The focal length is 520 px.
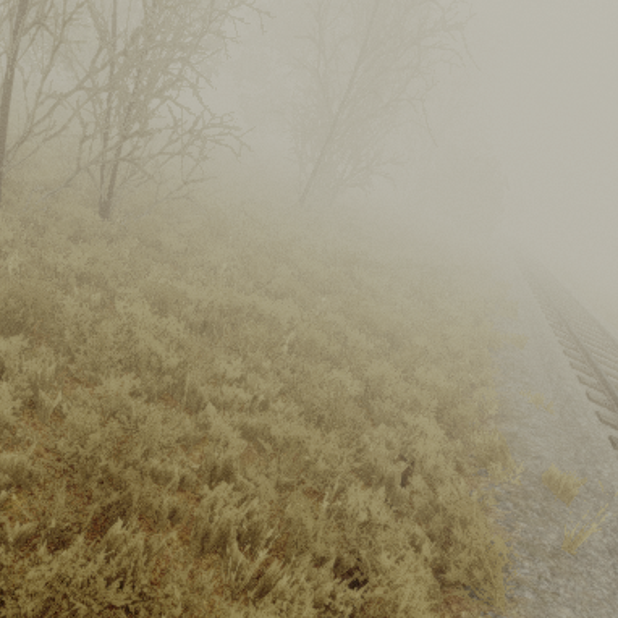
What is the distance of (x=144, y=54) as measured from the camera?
8031mm

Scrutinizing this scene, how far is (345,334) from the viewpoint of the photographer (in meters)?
8.34

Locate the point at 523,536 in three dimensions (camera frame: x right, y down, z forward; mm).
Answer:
(1964, 2103, 4792)

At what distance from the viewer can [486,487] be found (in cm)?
566

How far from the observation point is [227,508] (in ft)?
12.0

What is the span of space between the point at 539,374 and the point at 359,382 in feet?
16.2

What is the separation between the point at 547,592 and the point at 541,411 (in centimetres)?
442

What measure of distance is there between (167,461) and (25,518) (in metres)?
1.11

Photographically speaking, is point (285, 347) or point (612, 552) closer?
point (612, 552)

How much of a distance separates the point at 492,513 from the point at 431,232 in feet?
88.9

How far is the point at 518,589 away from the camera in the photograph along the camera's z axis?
411 centimetres

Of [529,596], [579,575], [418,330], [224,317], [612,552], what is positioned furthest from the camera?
[418,330]

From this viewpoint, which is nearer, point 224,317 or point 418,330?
point 224,317

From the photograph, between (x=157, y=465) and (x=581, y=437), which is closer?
(x=157, y=465)

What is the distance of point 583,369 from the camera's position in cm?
1109

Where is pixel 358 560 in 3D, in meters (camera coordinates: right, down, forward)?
(0.41, 2.16, 4.38)

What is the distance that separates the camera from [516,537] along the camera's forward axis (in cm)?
476

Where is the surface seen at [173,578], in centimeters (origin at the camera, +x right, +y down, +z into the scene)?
(-88, 174, 324)

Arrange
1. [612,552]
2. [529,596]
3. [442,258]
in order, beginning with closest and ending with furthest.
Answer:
[529,596]
[612,552]
[442,258]

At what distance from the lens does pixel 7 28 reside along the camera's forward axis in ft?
55.3

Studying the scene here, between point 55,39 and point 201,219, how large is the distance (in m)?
5.83

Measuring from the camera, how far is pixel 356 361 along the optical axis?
23.7ft
